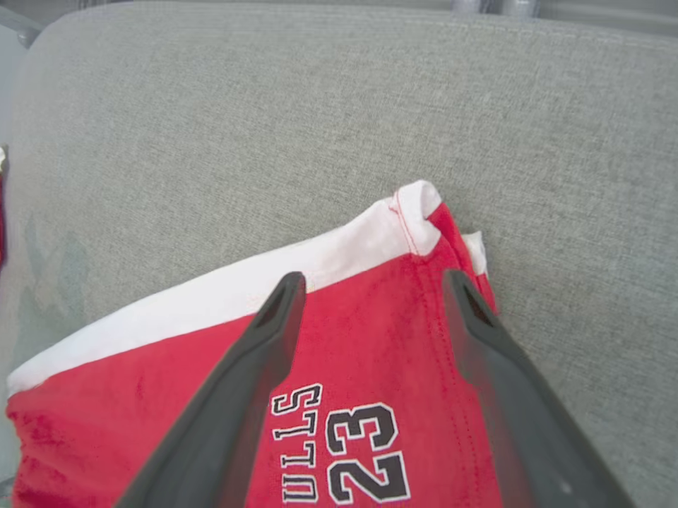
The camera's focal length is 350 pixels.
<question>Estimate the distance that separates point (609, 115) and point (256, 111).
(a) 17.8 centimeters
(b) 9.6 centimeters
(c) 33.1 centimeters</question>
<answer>a</answer>
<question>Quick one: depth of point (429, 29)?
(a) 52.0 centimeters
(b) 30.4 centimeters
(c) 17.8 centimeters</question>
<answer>c</answer>
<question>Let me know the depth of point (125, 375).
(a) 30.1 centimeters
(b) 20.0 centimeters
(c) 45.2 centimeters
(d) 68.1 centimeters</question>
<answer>b</answer>
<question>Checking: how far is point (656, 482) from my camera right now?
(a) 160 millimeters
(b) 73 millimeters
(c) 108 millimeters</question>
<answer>c</answer>
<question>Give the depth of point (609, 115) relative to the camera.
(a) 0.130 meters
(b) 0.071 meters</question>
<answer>a</answer>
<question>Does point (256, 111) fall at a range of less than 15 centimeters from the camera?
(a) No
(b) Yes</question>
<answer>a</answer>
